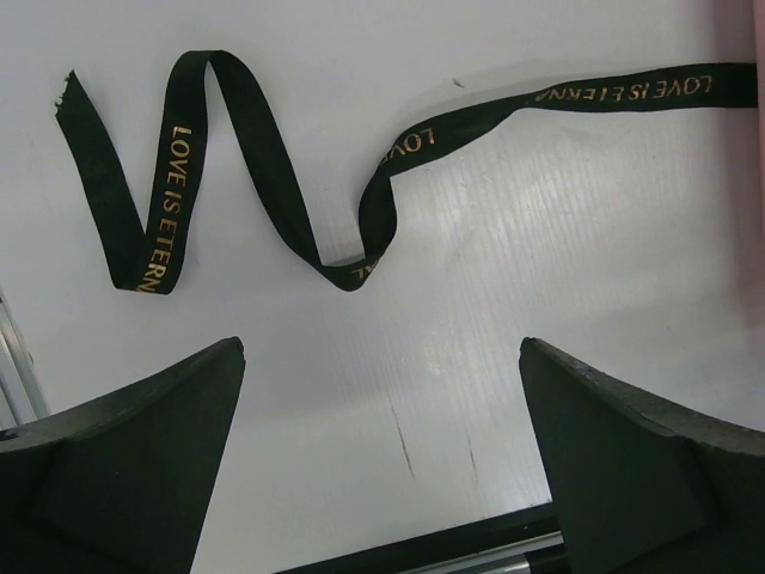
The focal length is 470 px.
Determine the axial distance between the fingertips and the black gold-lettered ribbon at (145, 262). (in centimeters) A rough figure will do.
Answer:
9 centimeters.
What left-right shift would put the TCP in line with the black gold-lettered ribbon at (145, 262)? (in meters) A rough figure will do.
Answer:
0.13 meters left.
